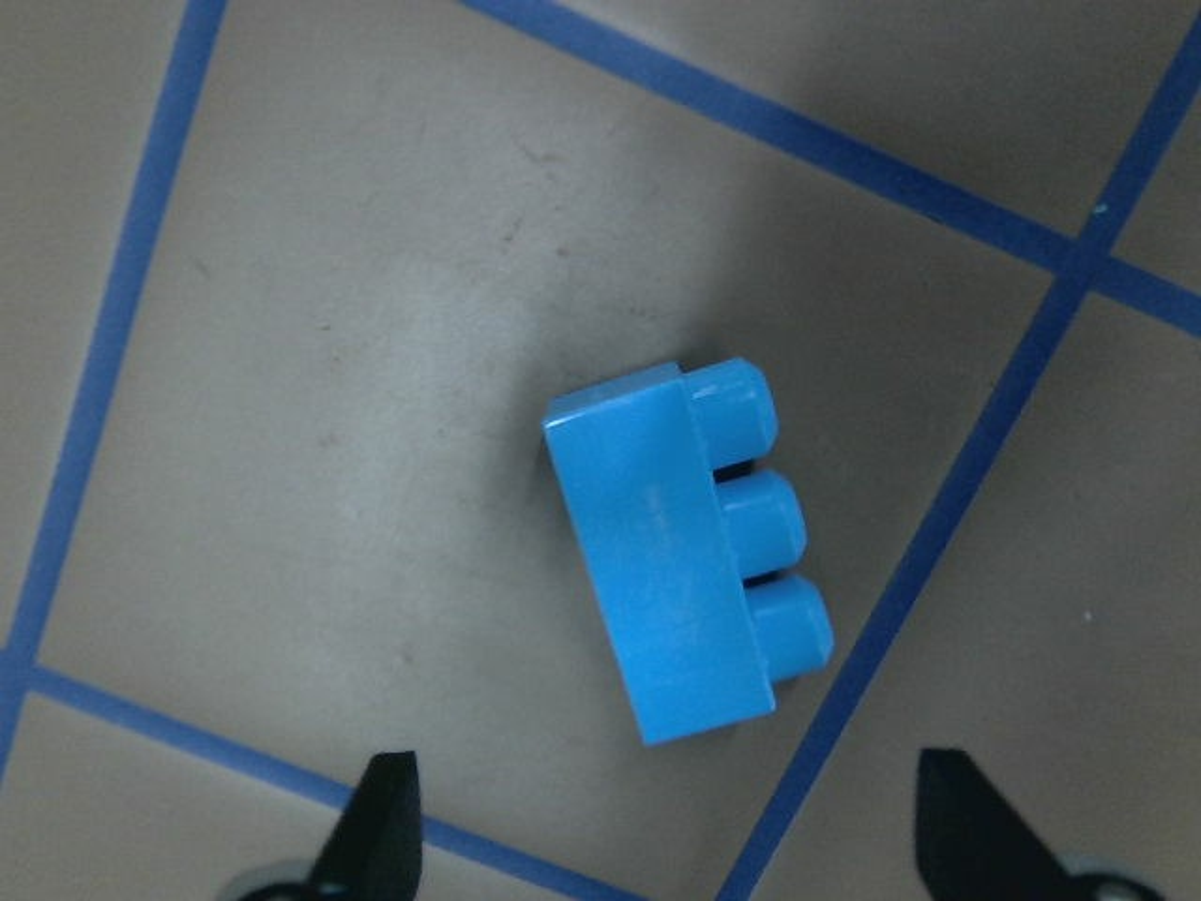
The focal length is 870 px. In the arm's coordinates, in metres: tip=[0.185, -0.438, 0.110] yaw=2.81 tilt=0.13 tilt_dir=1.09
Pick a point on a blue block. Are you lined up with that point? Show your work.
Blue block: at (672, 539)
Where the gripper would land: (659, 607)
Offset right in the image ≈ 0.004 m
Offset up in the image ≈ 0.018 m
Image right, in the arm's axes = (cos(yaw), sin(yaw)) = (cos(2.81), sin(2.81)) = (-0.946, 0.326)
Image up, in the arm's axes = (-sin(yaw), cos(yaw)) = (-0.326, -0.946)
Move = offset right × image right + offset up × image up = 0.004 × (-0.946, 0.326) + 0.018 × (-0.326, -0.946) = (-0.010, -0.016) m
New position = tip + move = (0.185, -0.438) + (-0.010, -0.016) = (0.175, -0.454) m
Distance to move = √((-0.010)² + (-0.016)²) = 0.019 m
Lined up (within 0.02 m)? 0.019 < 0.02, so yes
